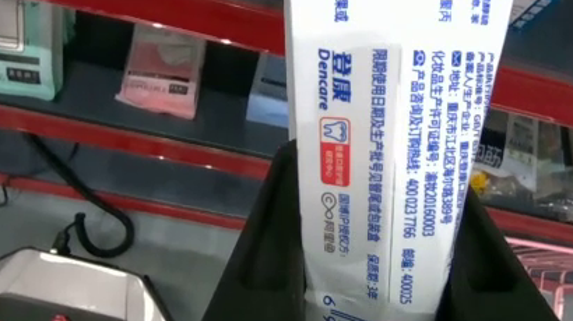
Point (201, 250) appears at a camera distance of 117 centimetres.
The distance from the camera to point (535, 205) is 73 centimetres.
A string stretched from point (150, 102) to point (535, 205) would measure 64 centimetres.
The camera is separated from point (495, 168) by 68 centimetres.
